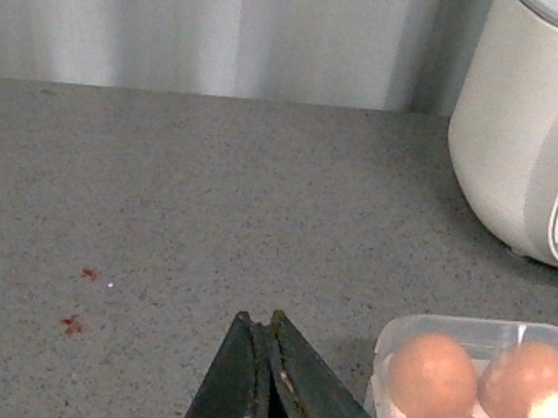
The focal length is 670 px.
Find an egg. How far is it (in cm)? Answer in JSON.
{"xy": [430, 370], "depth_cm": 30.8}
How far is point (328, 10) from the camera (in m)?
0.623
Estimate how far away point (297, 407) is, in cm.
7.7
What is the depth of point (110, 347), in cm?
37.9
